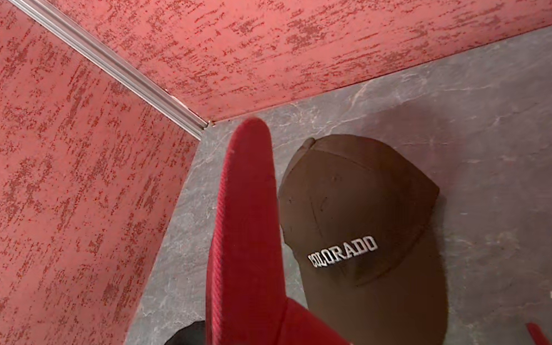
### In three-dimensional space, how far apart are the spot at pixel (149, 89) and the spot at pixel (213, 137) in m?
0.184 m.

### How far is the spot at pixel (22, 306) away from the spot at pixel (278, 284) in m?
0.744 m.

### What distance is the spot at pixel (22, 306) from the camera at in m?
0.653 m.

